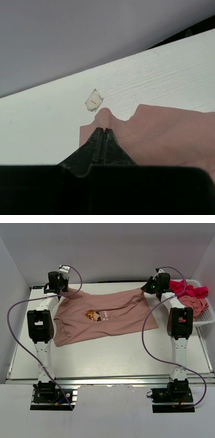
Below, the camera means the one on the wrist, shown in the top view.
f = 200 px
Q1. What's the depth of the pink cloth at [171, 134] in this frame?
Options: 43.0 cm | 78.6 cm | 23.5 cm
A1. 23.5 cm

Q2. Camera distance of pixel [162, 66]?
Options: 59.9 cm | 287.5 cm | 131.2 cm | 27.3 cm
A2. 27.3 cm

Q3. What's the spatial distance between pixel [152, 163] and pixel [59, 47]?
Options: 34.0 cm | 61.9 cm | 18.7 cm
A3. 18.7 cm

Q4. In this photo, does pixel [86, 83] lie less than 10 cm from the point the shot was taken from?
Options: No | Yes
A4. No

Q5. From this vantage point, how far off is pixel [59, 47]?
Options: 43.7 cm | 25.6 cm
A5. 25.6 cm

Q6. Report the point-to-point distance between the pink cloth at [171, 134] and pixel [58, 53].
Options: 6.8 cm | 11.0 cm | 17.9 cm | 4.2 cm
A6. 17.9 cm

Q7. Please tell me the depth of pixel [58, 75] as seen from the camera.
Options: 53.5 cm | 30.0 cm | 16.8 cm | 9.4 cm
A7. 30.0 cm

